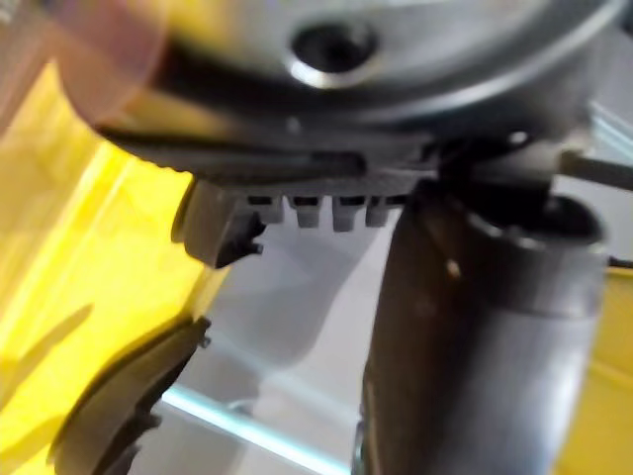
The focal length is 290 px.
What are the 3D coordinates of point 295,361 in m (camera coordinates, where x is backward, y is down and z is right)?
(-0.632, 0.233, -0.074)

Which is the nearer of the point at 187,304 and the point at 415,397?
the point at 415,397

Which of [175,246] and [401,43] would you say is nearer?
[401,43]

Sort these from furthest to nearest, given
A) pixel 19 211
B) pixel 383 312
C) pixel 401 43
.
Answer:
1. pixel 19 211
2. pixel 383 312
3. pixel 401 43

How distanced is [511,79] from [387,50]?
1.9 centimetres

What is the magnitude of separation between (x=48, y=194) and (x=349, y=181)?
0.528ft

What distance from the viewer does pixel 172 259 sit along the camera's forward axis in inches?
12.07

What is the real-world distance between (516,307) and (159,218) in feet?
0.831

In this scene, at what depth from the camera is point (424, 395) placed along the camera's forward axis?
2.24 inches

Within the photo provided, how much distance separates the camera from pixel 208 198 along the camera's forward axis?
25.0cm

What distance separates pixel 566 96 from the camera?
1.85 inches

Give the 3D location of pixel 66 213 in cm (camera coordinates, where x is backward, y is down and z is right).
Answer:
(-14.8, -2.0, -13.3)

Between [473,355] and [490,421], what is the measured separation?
1.2cm

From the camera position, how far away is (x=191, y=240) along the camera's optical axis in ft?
0.869

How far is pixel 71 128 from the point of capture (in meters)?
0.143

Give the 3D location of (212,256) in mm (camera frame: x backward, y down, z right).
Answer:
(-264, 3, -105)

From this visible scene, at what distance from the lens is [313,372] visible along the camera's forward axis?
637mm

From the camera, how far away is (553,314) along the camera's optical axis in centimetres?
4.5

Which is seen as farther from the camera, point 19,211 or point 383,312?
point 19,211

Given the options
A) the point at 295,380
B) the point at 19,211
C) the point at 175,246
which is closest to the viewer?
the point at 19,211

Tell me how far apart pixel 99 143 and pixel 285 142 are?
146 mm

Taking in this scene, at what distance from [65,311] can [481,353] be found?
224mm

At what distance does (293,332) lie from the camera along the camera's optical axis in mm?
628
